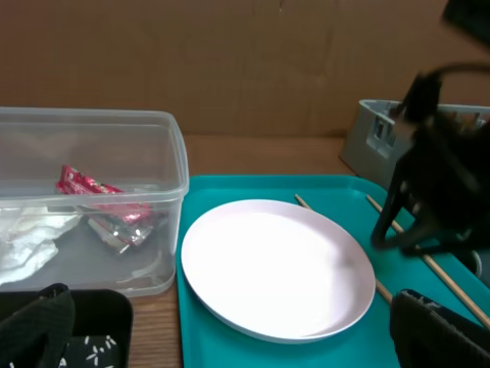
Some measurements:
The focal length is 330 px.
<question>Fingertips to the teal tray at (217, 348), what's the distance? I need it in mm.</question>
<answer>roughly 185 millimetres</answer>
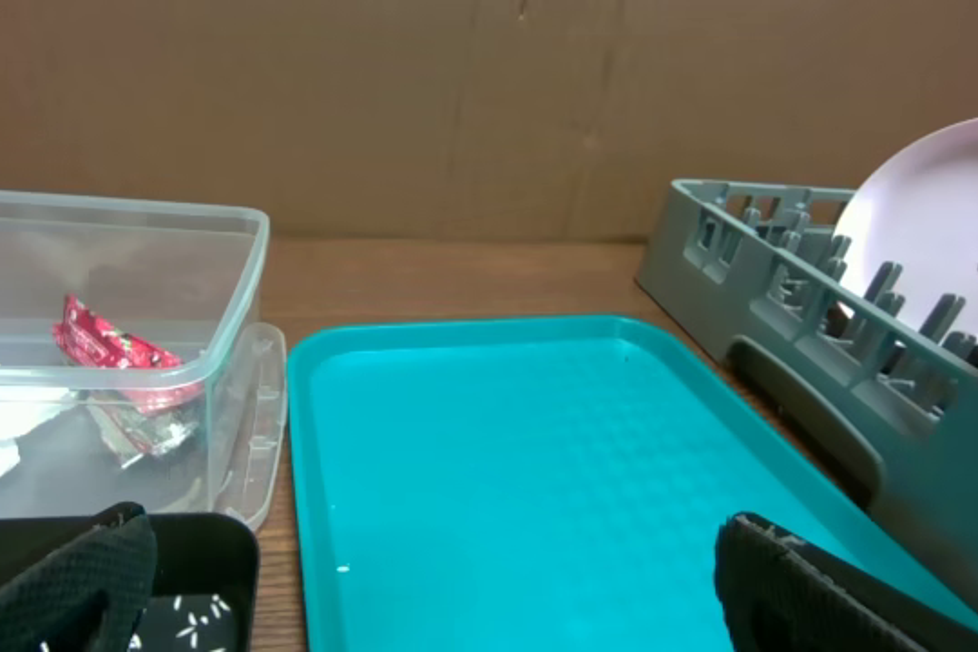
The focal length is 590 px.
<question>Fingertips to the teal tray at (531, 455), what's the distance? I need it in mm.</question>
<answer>roughly 268 millimetres</answer>
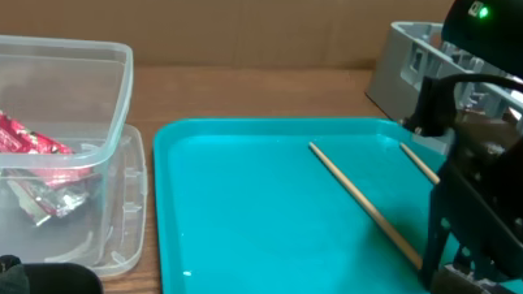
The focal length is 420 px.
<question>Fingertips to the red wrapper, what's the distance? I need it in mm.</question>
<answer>roughly 336 millimetres</answer>
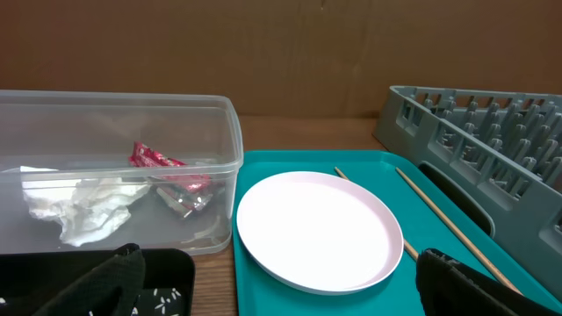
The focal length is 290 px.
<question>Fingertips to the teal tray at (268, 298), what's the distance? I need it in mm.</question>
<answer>roughly 186 millimetres</answer>
